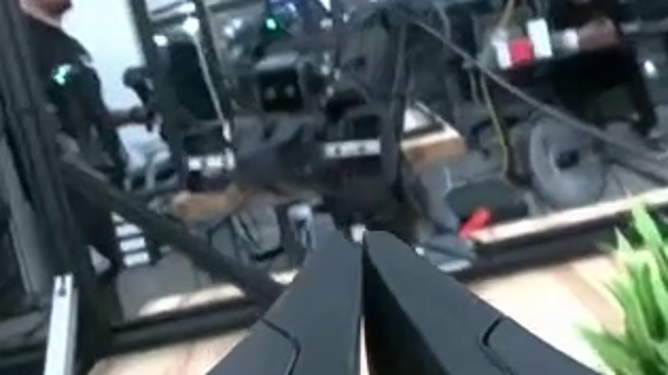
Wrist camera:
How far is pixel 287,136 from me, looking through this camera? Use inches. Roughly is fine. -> 21in
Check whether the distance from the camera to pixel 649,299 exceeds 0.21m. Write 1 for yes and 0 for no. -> 1
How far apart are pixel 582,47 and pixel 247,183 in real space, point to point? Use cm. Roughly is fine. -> 403cm
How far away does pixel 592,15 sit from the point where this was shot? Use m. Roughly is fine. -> 4.35m
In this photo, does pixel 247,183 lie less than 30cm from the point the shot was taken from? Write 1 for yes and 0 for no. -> 0
